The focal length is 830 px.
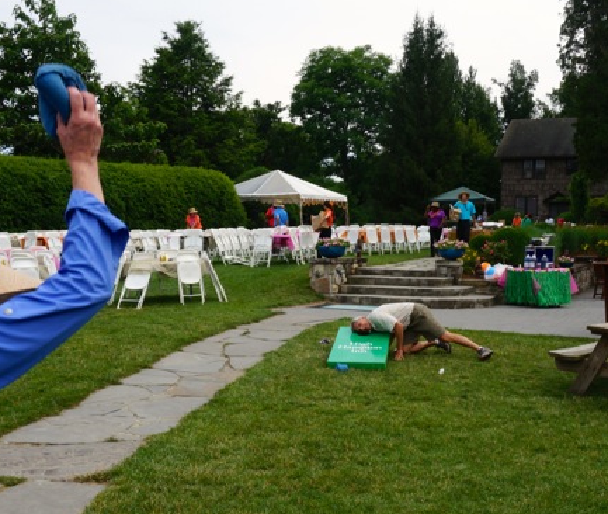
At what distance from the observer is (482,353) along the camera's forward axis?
8.77m

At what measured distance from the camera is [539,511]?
428cm

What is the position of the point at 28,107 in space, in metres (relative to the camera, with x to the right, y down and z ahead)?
(-12.12, -6.56, 37.05)

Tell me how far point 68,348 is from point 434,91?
38.9 metres

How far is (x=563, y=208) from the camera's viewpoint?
54864 millimetres

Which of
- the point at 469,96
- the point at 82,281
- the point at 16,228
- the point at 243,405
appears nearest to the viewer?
the point at 82,281

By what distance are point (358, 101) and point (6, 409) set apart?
171 ft

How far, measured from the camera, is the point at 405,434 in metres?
5.78

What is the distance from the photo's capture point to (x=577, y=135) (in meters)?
26.5

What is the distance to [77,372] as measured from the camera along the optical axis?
307 inches

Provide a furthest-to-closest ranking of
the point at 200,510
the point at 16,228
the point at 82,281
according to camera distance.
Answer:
the point at 16,228 → the point at 200,510 → the point at 82,281

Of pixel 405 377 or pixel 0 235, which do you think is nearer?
pixel 405 377

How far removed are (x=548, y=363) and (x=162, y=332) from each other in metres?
4.61

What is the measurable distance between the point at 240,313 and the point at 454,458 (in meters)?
7.26

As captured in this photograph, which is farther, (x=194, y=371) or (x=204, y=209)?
(x=204, y=209)

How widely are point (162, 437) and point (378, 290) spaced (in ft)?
32.2

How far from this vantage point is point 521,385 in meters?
7.58

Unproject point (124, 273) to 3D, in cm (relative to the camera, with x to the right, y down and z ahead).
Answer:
(-323, 29, 1491)

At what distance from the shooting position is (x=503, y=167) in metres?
57.2

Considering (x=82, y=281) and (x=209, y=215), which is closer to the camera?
(x=82, y=281)

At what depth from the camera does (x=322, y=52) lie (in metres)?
58.4

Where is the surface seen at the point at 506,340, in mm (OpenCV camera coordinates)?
(2516, 1040, 10247)

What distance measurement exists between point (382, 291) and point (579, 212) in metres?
27.7
